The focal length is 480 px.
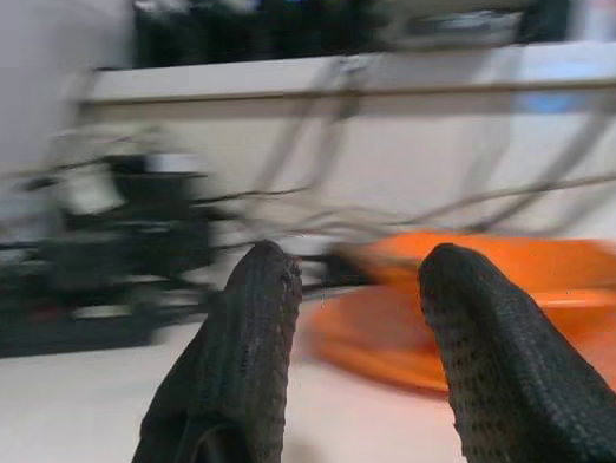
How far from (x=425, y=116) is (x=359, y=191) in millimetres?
115

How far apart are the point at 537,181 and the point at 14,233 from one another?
604 mm

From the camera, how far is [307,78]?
0.55 metres

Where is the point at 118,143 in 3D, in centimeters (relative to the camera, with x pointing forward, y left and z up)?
(63.3, 24.8, 11.5)

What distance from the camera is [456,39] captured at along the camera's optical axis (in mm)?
461

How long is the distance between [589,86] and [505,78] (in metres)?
0.08

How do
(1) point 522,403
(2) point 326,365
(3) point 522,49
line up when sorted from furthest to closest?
1. (3) point 522,49
2. (2) point 326,365
3. (1) point 522,403

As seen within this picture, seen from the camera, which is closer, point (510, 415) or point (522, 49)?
point (510, 415)

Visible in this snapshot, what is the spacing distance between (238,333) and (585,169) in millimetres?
521

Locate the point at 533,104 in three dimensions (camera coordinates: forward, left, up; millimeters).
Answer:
(491, -237, 133)

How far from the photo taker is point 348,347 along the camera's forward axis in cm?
30.5

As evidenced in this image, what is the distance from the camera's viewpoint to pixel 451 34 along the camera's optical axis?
454 mm

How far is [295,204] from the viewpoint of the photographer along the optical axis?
0.59m

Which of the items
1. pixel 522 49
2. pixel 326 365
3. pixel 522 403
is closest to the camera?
pixel 522 403

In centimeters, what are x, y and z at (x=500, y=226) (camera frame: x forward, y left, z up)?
(52.4, -21.5, 0.6)

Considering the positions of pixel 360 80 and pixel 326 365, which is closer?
pixel 326 365

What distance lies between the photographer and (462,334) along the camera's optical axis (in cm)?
7.8

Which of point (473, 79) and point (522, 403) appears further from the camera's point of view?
point (473, 79)

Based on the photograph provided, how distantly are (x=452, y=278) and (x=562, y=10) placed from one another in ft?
1.81

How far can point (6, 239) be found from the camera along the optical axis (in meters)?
0.57

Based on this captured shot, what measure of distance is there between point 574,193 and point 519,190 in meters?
0.05

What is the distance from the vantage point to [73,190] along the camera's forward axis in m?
0.51

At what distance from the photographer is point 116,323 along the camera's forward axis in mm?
341
